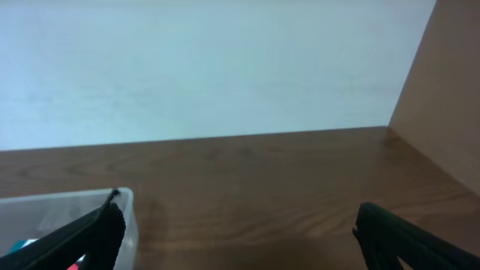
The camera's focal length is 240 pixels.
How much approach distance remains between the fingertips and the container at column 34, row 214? around 22.0 cm
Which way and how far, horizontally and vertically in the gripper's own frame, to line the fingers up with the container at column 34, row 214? left by 32.5 cm, down by 20.5 cm
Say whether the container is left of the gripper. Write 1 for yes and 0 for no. 1
